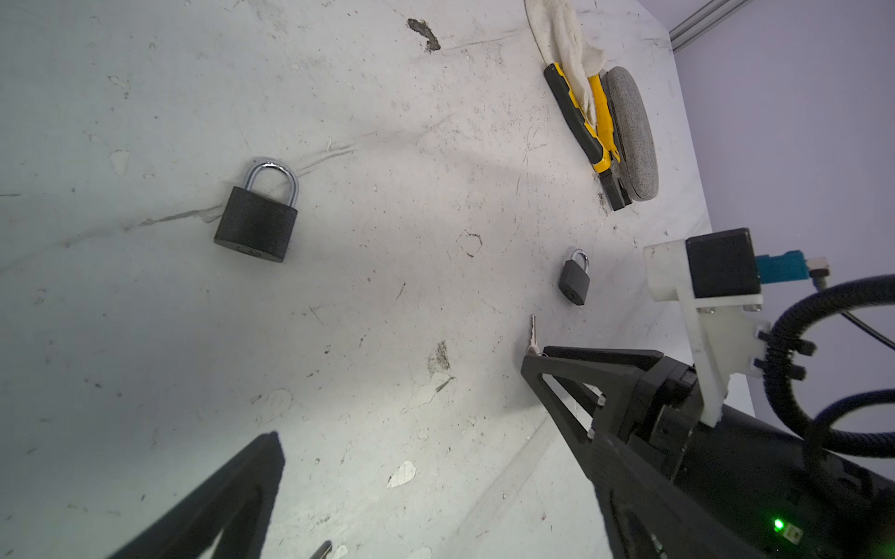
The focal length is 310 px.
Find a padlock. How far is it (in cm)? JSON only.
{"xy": [256, 226], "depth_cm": 16.0}
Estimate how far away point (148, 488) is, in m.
0.131
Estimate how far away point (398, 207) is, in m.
0.220
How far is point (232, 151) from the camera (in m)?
0.171
